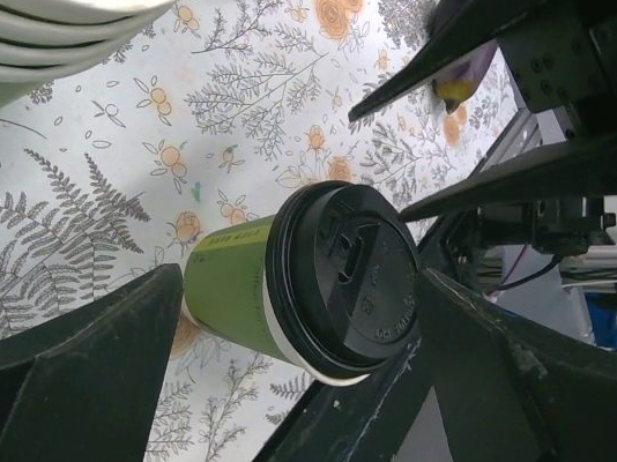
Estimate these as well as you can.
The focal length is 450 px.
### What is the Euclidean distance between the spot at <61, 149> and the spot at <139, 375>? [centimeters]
About 16.2 centimeters

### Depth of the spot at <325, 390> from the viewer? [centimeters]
About 36.2 centimeters

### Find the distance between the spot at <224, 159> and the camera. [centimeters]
About 30.0 centimeters

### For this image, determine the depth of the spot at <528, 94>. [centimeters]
About 20.4 centimeters

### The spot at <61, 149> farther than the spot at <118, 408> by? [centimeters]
About 12.7 centimeters

